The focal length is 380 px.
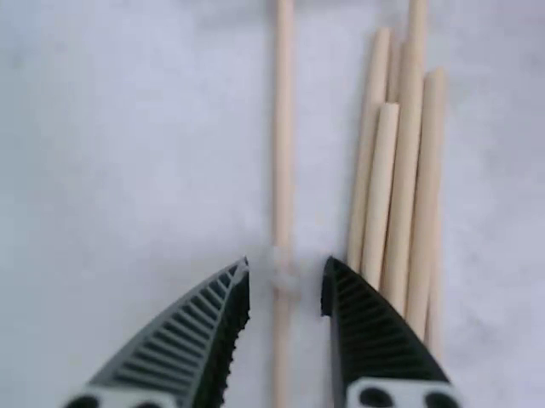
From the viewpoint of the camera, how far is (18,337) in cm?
14.8

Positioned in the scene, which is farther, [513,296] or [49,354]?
[49,354]

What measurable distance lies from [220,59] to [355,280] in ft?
0.250

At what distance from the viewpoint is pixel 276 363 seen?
142 millimetres

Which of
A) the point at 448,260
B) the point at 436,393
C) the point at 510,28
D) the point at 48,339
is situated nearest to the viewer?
the point at 436,393

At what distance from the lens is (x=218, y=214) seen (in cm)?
12.7

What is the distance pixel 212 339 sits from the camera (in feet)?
0.305

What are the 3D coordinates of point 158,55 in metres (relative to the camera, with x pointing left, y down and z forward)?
(0.034, -0.045, 0.115)

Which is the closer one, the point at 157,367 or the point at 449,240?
the point at 157,367

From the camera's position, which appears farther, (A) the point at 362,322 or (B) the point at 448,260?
(B) the point at 448,260

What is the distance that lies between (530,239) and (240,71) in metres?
0.103

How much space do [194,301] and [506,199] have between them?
0.320 ft

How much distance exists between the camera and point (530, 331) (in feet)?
0.421

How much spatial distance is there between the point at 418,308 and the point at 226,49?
10.2 centimetres

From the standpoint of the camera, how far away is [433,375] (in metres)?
0.082

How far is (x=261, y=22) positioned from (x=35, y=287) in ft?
0.400

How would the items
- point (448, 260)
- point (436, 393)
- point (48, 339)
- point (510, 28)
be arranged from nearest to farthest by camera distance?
1. point (436, 393)
2. point (510, 28)
3. point (448, 260)
4. point (48, 339)

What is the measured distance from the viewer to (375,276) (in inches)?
4.93

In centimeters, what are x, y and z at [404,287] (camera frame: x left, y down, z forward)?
(-4.4, 2.7, 12.7)

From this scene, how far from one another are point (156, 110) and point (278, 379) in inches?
4.12

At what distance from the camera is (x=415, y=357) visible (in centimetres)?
8.6

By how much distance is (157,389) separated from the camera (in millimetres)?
80

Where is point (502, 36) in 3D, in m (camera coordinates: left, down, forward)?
(-0.063, -0.046, 0.105)
